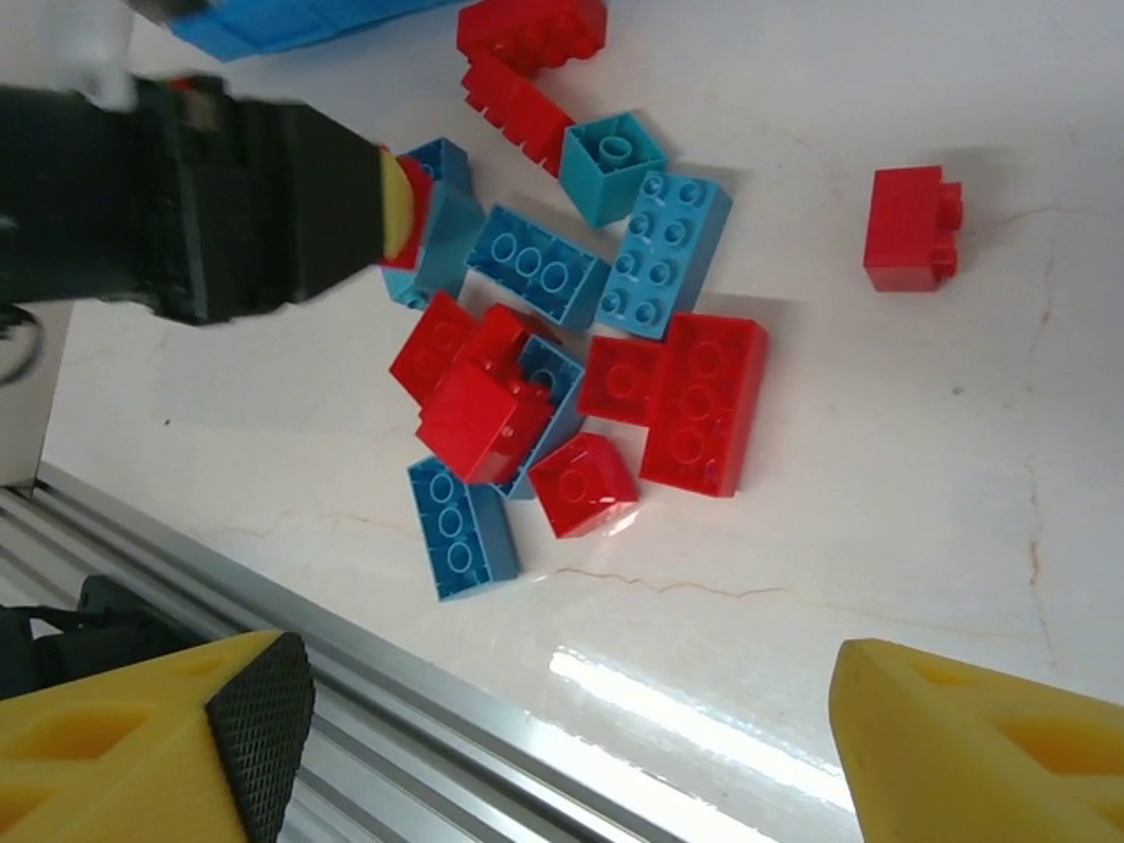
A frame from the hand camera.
The longest side of the light blue plastic brick @ (680, 211) is approximately 62 millimetres.
From the image, the width of the light blue plastic brick @ (680, 211) is estimated at 35 millimetres.
In camera coordinates, the light blue plastic brick @ (680, 211) has a depth of 266 millimetres.
